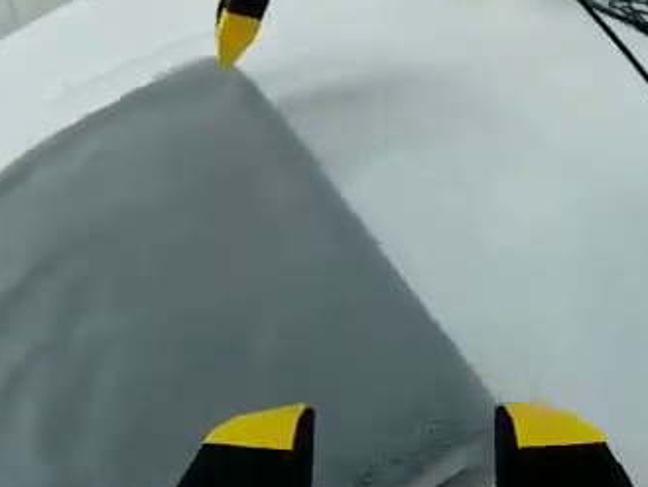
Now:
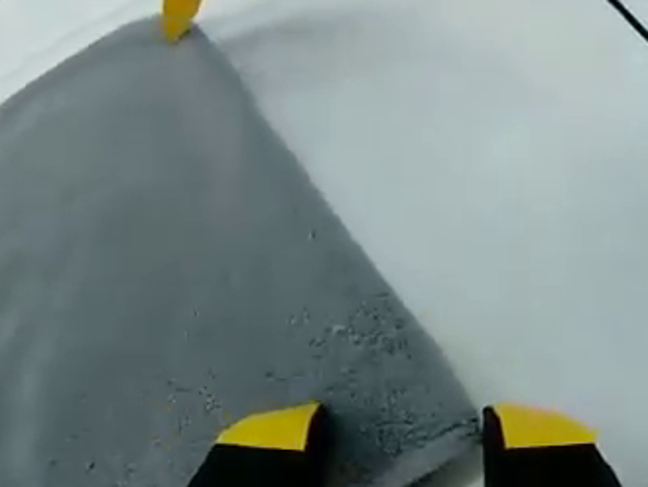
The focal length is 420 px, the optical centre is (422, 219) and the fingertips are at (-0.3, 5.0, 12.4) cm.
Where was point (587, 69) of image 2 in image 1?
[601, 124]
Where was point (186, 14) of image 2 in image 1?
[240, 45]
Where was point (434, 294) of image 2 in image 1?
[465, 320]
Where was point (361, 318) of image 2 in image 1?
[396, 336]
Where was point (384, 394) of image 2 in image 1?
[413, 404]
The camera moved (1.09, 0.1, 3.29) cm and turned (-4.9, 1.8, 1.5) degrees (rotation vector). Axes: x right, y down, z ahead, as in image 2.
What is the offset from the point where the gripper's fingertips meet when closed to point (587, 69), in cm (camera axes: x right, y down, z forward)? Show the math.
Match in image 1: (601, 124)
Lens distortion: too large to triangulate
Depth by eye: about 26.9 cm
Right of the camera: about 11.8 cm
Down from the camera: about -10.7 cm
From the fingertips = (right, down, depth) - fingertips = (11.8, -10.7, 26.9) - (-0.3, 5.0, 12.4) = (12.1, -15.7, 14.5) cm
Between the fingers? no
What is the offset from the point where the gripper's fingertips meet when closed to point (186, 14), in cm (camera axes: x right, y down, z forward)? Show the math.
Match in image 1: (240, 45)
Lens distortion: too large to triangulate
Depth by eye: about 22.3 cm
Right of the camera: about -15.8 cm
Down from the camera: about -13.7 cm
From the fingertips = (right, down, depth) - fingertips = (-15.8, -13.7, 22.3) - (-0.3, 5.0, 12.4) = (-15.5, -18.7, 9.9) cm
Between the fingers? no
